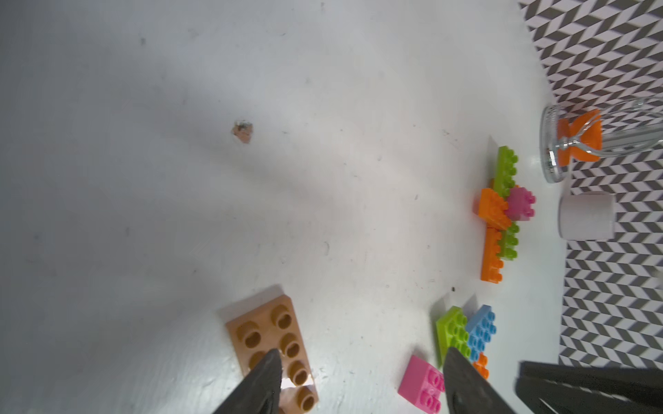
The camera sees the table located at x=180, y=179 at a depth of 10.4 cm.
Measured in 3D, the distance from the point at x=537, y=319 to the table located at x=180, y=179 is 59.0 cm.
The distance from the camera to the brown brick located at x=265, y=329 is 11.9 cm.
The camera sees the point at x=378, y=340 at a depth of 18.2 cm.
